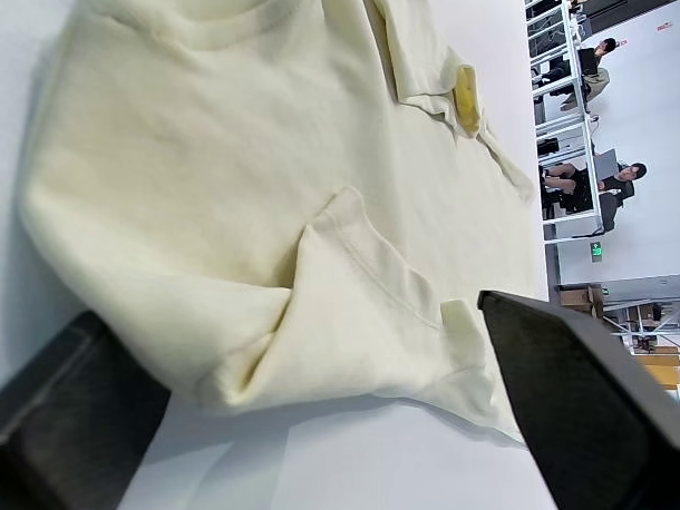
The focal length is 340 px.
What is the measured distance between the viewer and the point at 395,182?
7.09 inches

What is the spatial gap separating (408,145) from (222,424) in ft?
0.578

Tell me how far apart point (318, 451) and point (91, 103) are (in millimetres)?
123

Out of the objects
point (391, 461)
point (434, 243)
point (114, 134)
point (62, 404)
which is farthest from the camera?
point (434, 243)

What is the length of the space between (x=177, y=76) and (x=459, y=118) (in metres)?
0.257

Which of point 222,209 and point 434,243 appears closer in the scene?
point 222,209

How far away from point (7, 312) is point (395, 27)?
217mm

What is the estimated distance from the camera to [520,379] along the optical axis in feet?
0.259

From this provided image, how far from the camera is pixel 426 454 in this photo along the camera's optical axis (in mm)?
177

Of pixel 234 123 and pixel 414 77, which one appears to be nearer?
pixel 234 123

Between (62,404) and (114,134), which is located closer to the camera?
(62,404)

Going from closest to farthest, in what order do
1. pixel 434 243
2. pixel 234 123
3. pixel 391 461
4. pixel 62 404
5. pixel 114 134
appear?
pixel 62 404, pixel 114 134, pixel 234 123, pixel 391 461, pixel 434 243

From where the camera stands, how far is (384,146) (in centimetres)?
17.4

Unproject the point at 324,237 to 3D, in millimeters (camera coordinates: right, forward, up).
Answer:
(-5, 123, 6)

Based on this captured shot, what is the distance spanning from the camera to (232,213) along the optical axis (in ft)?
0.314

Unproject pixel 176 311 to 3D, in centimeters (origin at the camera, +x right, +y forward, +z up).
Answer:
(-3.2, 6.6, -1.1)

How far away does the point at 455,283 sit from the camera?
22.5 cm

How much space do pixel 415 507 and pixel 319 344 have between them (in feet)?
0.425

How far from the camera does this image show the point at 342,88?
158mm

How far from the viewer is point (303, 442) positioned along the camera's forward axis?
0.115 meters

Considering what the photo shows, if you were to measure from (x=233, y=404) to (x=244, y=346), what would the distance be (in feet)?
0.039

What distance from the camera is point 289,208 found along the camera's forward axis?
0.118 meters

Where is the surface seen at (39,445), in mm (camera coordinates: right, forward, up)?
(-43, 47, -28)
